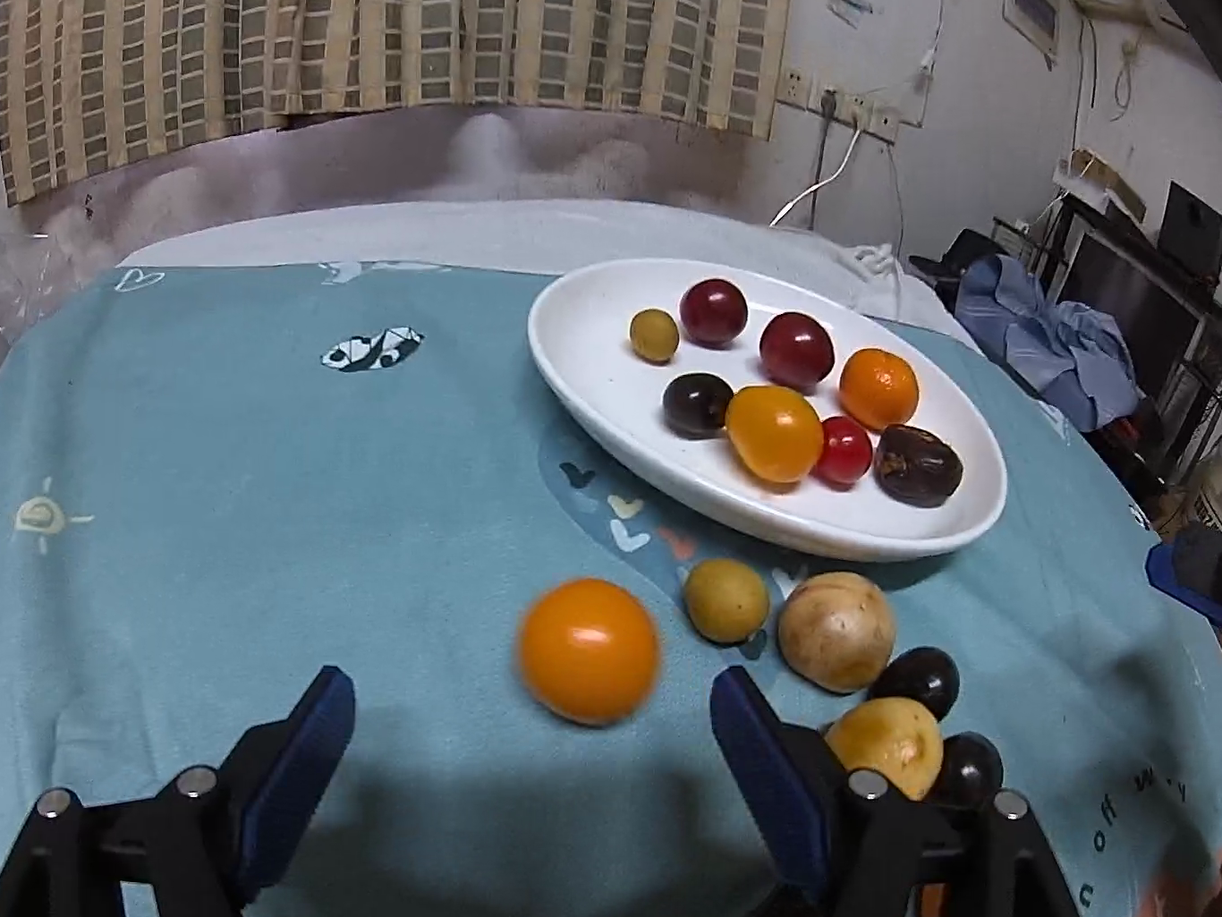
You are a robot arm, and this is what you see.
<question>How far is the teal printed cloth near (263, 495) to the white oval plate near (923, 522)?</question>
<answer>roughly 0.28 m</answer>
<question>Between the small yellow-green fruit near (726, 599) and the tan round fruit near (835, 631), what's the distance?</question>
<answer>roughly 0.04 m</answer>
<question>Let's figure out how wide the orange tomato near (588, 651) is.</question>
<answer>roughly 0.04 m</answer>
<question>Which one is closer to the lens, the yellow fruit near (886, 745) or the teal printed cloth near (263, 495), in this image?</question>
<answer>the yellow fruit</answer>
